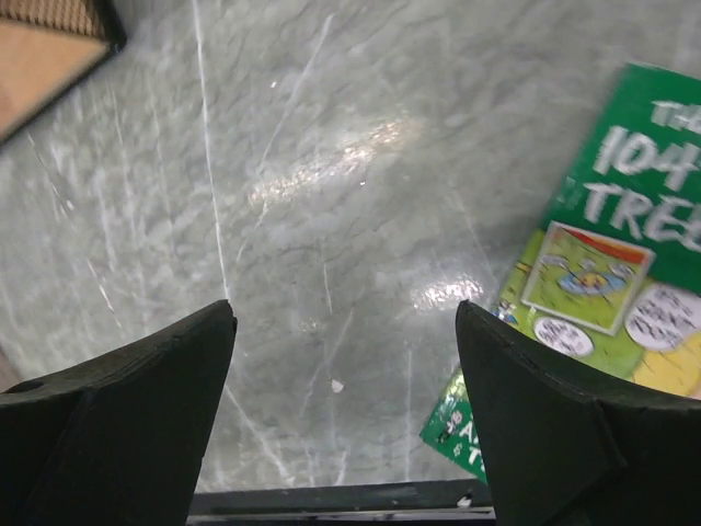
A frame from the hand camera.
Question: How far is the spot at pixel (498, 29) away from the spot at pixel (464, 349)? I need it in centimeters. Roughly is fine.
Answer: ~14 cm.

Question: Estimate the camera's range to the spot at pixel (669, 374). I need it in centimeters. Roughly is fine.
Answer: ~17 cm.

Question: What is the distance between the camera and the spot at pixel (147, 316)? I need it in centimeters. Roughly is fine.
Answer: ~32 cm.

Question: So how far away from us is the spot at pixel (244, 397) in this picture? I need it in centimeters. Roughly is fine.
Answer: ~31 cm.

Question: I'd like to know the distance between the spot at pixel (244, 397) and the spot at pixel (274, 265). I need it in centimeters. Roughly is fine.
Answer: ~11 cm.

